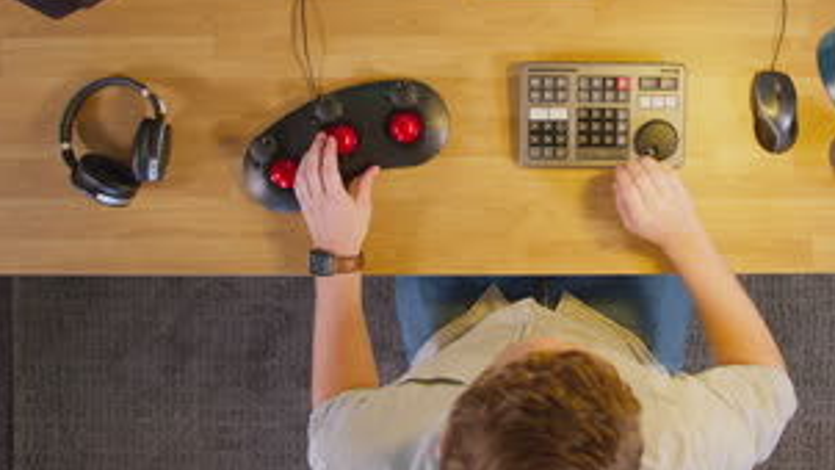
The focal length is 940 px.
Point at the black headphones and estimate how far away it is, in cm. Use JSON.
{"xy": [109, 170], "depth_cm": 134.0}
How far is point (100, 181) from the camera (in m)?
1.321
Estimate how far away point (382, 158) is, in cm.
137.2
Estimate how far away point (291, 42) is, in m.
1.389
